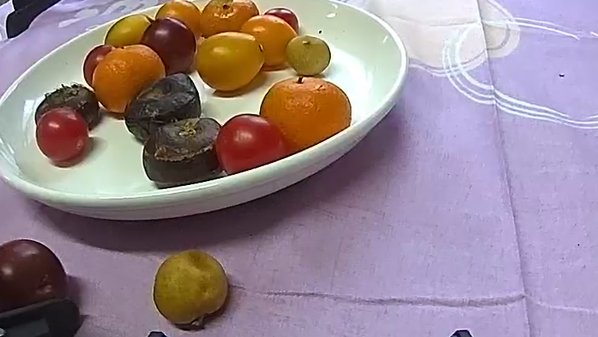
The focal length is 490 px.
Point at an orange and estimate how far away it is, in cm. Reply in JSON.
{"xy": [132, 68], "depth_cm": 26.1}
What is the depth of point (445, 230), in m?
0.20
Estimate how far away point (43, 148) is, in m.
0.23
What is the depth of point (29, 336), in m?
0.14
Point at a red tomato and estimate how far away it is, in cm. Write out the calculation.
Location: (250, 142)
Endpoints: (216, 151), (278, 130)
Size in the image = √((278 - 216)² + (151 - 130)²) = 65 px
Physical size ≈ 2.8 cm
Depth = focal length × physical size / size in the image = 490 × 2.8 / 65 = 21.1 cm
